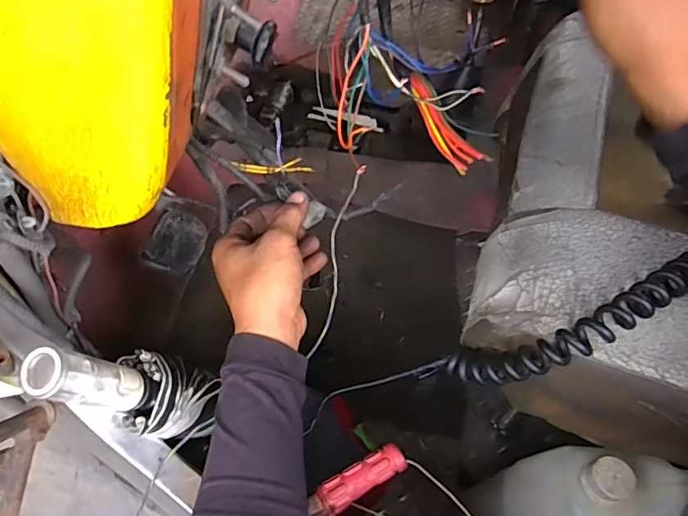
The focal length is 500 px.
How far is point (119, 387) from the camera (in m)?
0.332
